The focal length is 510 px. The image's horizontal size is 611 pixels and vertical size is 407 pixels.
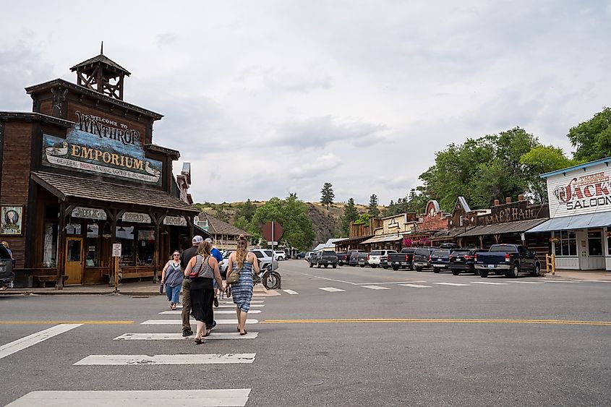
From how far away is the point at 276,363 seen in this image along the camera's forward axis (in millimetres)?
6895

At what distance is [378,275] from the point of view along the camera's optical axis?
109 feet

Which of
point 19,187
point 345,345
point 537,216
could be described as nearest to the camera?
point 345,345

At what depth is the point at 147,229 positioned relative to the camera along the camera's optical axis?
26625 mm

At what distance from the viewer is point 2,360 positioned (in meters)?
7.09

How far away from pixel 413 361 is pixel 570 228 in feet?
89.3

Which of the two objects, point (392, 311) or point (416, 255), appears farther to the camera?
point (416, 255)

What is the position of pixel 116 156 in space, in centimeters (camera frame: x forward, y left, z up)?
(2420, 902, 224)

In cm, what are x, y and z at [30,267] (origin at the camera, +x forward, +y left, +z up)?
(1975, 1070, -250)

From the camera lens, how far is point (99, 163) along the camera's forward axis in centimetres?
2325

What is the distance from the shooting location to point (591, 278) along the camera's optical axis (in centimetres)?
2555

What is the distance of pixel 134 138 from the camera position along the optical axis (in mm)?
25391

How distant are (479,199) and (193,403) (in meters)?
62.1

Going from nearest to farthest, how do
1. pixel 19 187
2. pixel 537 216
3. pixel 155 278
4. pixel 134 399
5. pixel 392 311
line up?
pixel 134 399 → pixel 392 311 → pixel 19 187 → pixel 155 278 → pixel 537 216

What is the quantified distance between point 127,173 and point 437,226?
35.6m

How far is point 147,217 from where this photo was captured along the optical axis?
25.1m

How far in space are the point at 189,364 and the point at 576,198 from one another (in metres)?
31.9

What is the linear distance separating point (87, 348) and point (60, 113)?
16.5m

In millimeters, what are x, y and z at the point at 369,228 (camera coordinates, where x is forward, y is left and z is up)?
(75250, -9522, -3637)

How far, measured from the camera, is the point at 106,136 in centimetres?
2381

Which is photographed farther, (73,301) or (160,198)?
(160,198)

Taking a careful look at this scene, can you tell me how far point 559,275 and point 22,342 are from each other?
90.4 feet

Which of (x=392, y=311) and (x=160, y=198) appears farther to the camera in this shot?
(x=160, y=198)
